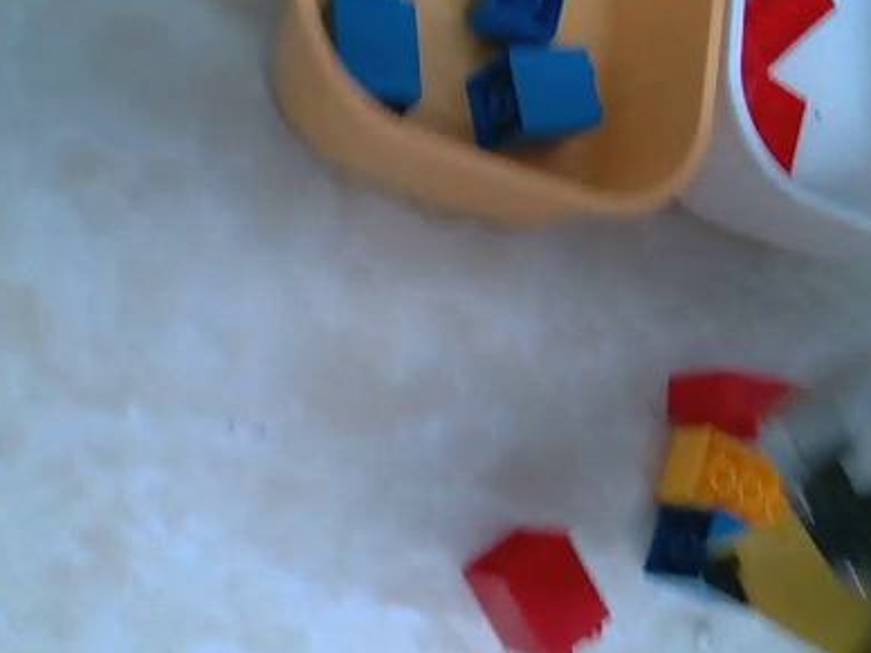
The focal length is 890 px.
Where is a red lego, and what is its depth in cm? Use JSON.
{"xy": [533, 586], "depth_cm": 31.4}
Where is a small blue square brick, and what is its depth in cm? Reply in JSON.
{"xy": [517, 7], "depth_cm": 34.9}
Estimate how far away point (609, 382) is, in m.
0.375
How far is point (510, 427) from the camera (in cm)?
35.4
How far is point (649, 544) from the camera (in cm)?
37.3
